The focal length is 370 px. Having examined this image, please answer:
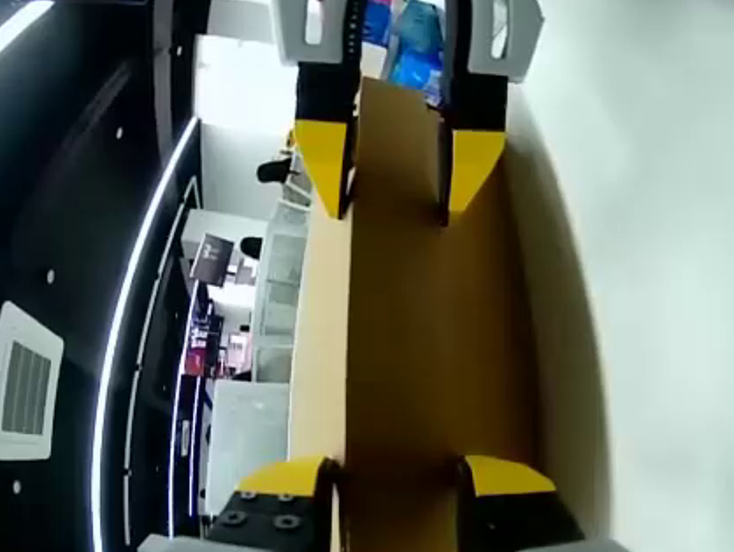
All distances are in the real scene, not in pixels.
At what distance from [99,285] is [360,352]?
4.18 metres

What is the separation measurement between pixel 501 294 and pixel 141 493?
19.261 ft

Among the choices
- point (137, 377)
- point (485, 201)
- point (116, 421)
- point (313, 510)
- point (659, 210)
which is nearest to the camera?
point (313, 510)

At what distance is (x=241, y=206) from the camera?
5946mm

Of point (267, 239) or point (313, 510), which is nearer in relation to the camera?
point (313, 510)

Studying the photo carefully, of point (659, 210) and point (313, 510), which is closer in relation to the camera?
point (313, 510)

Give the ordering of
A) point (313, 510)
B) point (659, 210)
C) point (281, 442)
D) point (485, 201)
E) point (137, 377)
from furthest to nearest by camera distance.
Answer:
1. point (137, 377)
2. point (281, 442)
3. point (485, 201)
4. point (659, 210)
5. point (313, 510)

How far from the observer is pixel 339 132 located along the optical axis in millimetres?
143

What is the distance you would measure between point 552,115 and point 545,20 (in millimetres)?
83

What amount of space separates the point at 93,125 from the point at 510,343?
3.91m

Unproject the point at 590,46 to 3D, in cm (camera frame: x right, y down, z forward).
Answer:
(11.9, -12.8, 14.6)

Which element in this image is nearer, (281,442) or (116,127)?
(281,442)

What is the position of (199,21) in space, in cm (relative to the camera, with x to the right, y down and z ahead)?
(-225.4, -338.9, 369.9)

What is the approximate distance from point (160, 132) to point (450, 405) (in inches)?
202.69

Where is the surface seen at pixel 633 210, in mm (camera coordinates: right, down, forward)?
(108, -29, 122)

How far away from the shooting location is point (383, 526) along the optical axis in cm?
10.4

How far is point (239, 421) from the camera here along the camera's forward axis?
1.10m

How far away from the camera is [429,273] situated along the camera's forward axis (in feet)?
0.50

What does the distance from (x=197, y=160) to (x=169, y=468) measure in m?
4.93

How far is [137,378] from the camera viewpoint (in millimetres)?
4261

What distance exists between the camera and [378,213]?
15.4cm

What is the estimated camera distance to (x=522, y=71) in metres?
0.12

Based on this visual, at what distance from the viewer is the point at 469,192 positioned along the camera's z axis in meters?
0.16
